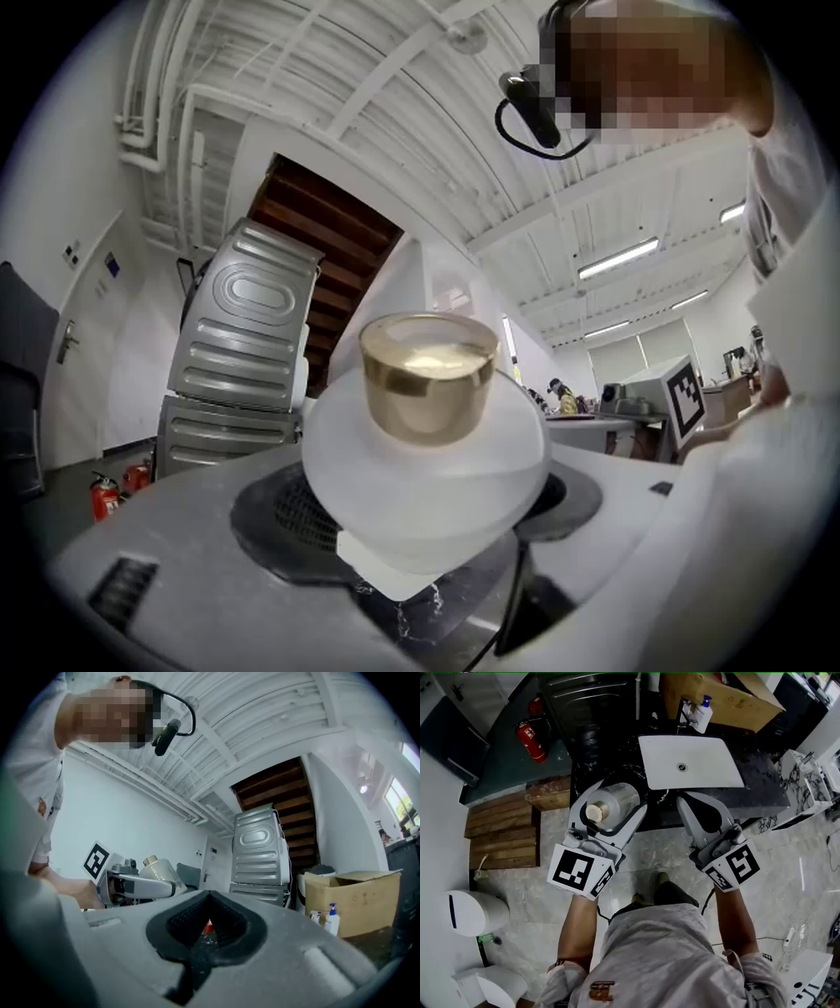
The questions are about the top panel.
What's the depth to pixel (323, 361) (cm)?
235.5 centimetres.
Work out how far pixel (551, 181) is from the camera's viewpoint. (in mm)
1229 millimetres.
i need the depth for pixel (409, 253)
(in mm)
1864 millimetres.
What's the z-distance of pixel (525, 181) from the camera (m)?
1.398 metres.
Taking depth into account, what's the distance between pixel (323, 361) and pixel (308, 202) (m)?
1.790 metres.
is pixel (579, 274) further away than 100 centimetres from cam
Yes.
